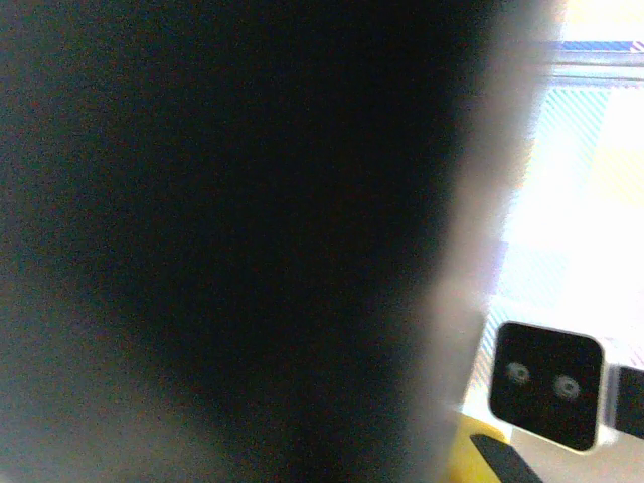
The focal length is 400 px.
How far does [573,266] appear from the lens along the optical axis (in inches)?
23.08

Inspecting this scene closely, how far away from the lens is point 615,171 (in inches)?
23.18

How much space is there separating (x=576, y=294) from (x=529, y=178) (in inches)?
7.56

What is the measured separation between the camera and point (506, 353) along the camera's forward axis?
0.551 ft

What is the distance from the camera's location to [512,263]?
618 millimetres

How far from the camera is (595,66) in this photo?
59.5cm

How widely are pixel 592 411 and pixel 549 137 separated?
61.1 centimetres

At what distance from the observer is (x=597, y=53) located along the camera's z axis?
59.2 cm

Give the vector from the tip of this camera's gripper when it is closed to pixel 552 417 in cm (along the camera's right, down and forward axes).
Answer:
(8.9, 3.1, 5.6)

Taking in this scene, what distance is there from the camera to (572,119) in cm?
62.5

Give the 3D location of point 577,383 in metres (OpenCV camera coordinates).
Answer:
(0.097, 0.053, 0.146)

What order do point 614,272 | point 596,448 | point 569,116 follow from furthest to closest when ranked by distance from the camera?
point 569,116, point 614,272, point 596,448

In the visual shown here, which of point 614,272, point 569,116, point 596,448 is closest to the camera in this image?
point 596,448

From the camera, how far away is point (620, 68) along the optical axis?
0.58 meters

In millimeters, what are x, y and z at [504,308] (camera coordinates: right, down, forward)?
(293, 102, 611)

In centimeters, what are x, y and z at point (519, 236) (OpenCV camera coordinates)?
(32.2, -0.9, 62.2)

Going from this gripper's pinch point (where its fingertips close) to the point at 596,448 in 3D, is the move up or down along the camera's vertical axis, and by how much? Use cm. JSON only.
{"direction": "down", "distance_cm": 3.7}

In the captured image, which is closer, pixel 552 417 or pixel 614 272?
pixel 552 417

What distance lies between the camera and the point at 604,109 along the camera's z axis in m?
0.61

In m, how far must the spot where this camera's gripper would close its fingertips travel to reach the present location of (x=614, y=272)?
0.64

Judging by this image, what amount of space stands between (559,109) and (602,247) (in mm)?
232

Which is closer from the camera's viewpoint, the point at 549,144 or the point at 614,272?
the point at 614,272

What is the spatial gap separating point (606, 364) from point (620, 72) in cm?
63.9

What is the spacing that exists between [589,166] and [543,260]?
0.16m

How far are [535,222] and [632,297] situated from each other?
162 mm

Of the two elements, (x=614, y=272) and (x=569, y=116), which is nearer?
(x=614, y=272)
